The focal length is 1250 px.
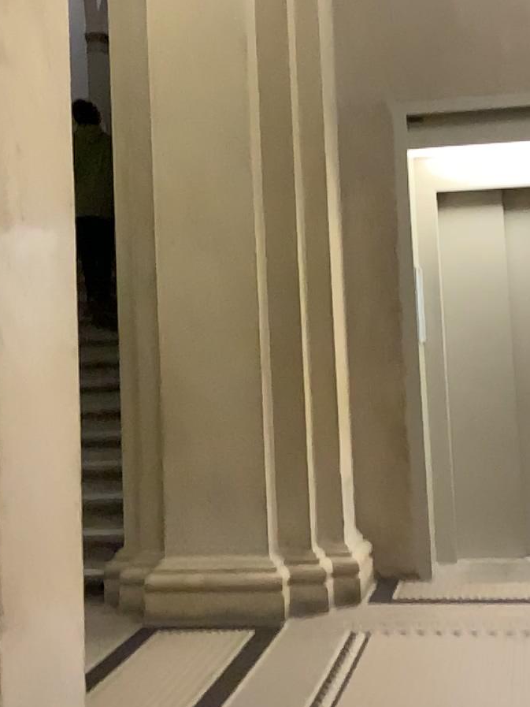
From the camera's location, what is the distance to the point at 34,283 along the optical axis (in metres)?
3.14

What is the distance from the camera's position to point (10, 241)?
9.88 feet

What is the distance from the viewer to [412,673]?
516 centimetres

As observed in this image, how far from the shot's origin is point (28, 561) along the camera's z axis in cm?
312
